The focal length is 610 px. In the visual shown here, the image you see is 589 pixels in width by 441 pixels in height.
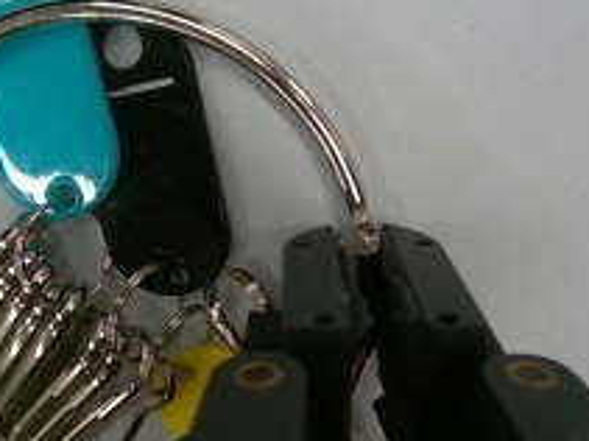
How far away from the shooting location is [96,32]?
0.10 m

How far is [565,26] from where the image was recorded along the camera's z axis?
0.10 meters

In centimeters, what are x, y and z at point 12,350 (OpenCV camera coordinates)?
(-4.7, 2.2, 10.0)

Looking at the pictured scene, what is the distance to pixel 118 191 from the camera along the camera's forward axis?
0.335ft

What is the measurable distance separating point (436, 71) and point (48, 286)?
73mm

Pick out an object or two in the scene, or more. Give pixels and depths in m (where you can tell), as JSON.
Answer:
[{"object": "teal tag", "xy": [29, 87], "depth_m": 0.098}, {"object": "black tag", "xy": [160, 166], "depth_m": 0.101}, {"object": "yellow tag", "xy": [196, 375]}, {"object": "large metal key ring", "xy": [135, 15]}]

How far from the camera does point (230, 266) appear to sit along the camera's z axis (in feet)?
0.36

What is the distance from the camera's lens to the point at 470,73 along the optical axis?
0.331 feet

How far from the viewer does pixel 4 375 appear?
0.10 m

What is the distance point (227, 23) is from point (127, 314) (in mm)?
53

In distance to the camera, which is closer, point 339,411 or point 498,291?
point 339,411

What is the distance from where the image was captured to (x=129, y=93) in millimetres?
100

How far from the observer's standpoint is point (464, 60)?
10.0 centimetres

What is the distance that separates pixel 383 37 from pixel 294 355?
0.186 ft

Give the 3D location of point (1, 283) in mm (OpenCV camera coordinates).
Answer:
(-47, 10, 98)

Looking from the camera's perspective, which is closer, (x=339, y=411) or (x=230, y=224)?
(x=339, y=411)

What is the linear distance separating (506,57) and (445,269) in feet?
0.14
